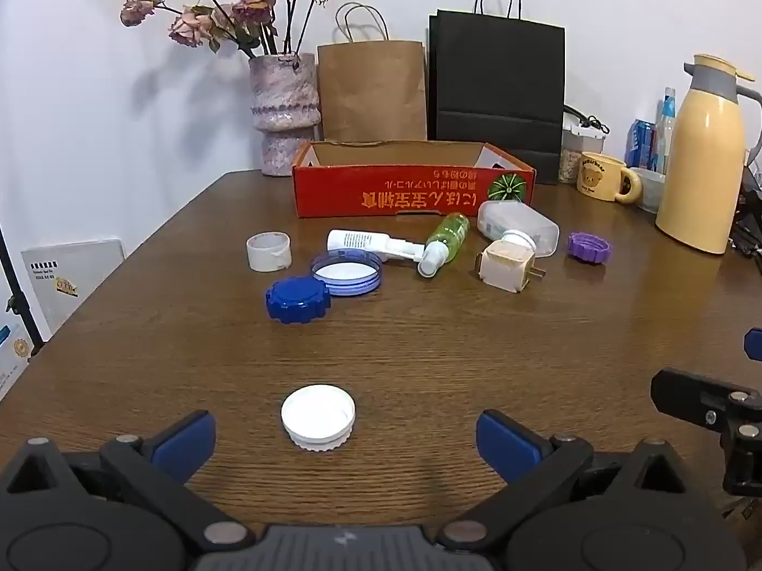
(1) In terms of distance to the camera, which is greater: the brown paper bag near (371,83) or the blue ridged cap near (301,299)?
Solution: Farther: the brown paper bag
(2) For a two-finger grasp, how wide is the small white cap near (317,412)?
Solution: Maybe 1.6 in.
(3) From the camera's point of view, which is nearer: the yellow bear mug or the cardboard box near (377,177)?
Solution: The closer one is the cardboard box.
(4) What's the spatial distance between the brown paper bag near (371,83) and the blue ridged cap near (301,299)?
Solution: Roughly 22.4 in in a straight line.
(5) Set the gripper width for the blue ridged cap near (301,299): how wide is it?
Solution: About 2.1 in.
